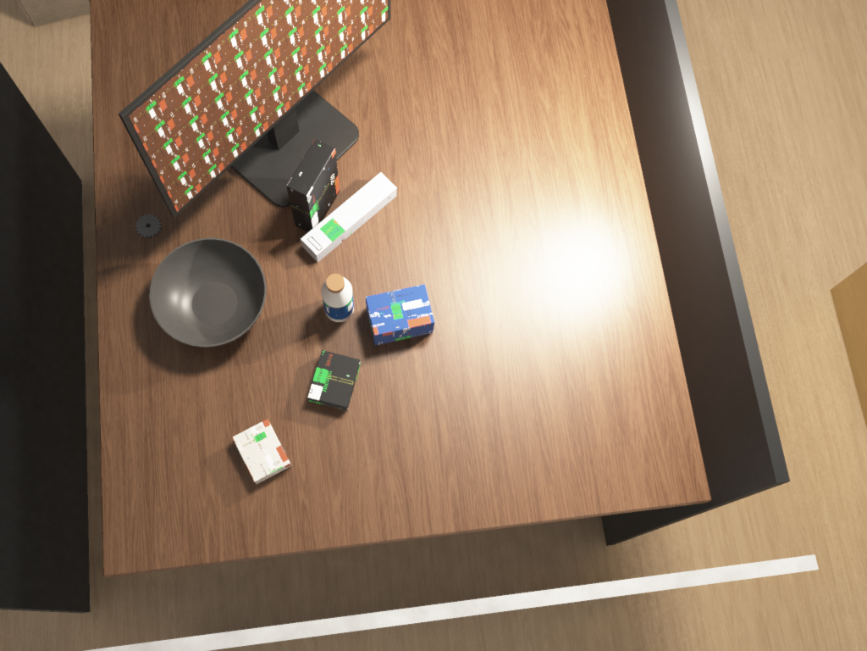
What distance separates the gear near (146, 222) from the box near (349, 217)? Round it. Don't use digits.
Thirty-seven centimetres.
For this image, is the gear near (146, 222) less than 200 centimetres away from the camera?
Yes.
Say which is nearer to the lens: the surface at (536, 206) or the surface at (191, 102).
The surface at (191, 102).
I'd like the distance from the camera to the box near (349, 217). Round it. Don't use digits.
One hundred seventy-one centimetres.
